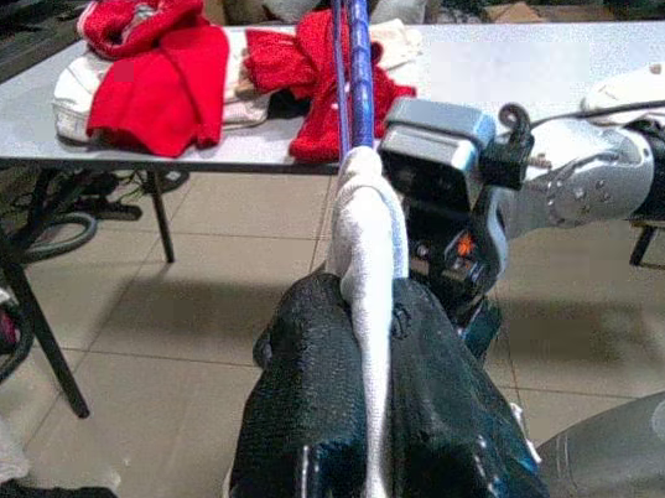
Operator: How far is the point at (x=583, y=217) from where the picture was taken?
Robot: 12.0 inches
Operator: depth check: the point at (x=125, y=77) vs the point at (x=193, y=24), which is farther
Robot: the point at (x=193, y=24)
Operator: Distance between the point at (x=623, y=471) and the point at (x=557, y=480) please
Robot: 2.6 inches
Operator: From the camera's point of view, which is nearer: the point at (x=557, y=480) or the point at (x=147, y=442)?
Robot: the point at (x=557, y=480)
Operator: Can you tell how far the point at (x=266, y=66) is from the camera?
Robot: 27.4 inches
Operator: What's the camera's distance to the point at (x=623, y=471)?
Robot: 16.8 inches
